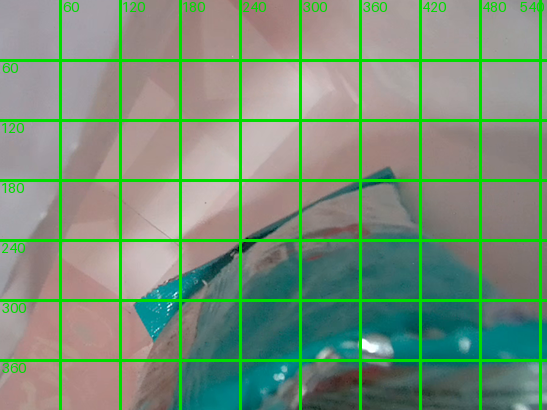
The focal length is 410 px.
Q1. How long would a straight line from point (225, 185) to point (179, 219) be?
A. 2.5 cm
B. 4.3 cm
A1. B

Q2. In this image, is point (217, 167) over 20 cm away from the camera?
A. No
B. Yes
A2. B

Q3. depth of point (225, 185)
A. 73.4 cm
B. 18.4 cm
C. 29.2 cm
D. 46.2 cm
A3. C

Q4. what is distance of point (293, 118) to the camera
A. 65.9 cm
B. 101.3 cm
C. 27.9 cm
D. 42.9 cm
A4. C

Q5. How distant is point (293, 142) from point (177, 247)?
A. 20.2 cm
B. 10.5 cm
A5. B

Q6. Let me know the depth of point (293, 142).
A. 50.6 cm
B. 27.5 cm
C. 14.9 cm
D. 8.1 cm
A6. B

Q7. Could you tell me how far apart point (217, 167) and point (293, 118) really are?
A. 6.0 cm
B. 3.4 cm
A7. A

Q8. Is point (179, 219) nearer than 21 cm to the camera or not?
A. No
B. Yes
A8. A

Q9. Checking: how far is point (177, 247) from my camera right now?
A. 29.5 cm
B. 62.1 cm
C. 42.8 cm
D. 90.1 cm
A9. A

